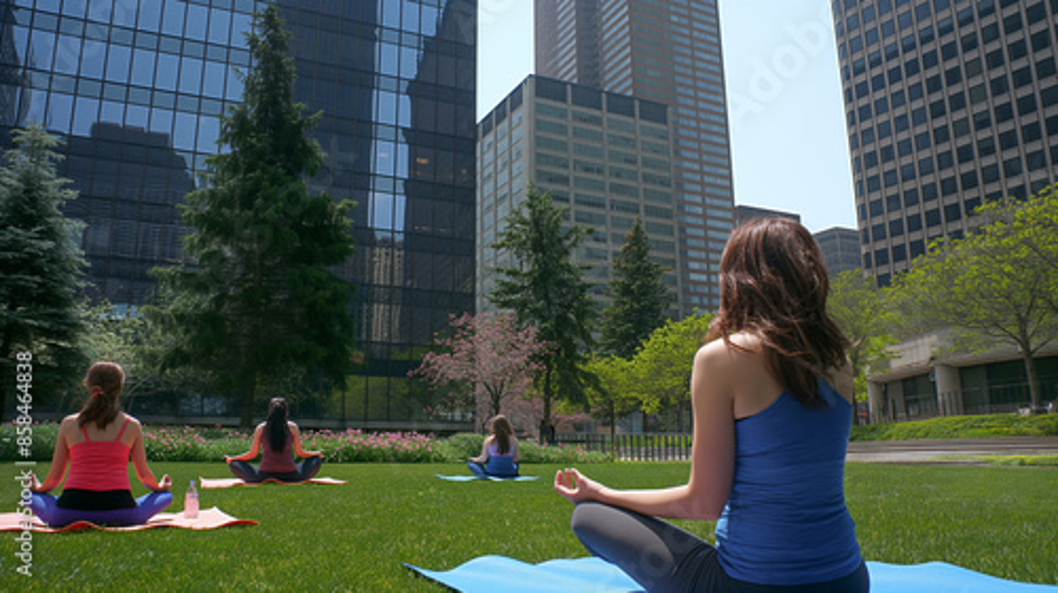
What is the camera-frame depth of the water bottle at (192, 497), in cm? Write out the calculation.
Opposite edges: (194, 480), (190, 519)
True span across the line of sight ≈ 36.0 cm
Span in the image = √((194 − 190)² + (519 − 480)²) = 39 px
Focal length ≈ 640 px
Distance = focal length × true span ÷ span in the image = 640 × 36.0 ÷ 39 = 590.8 cm
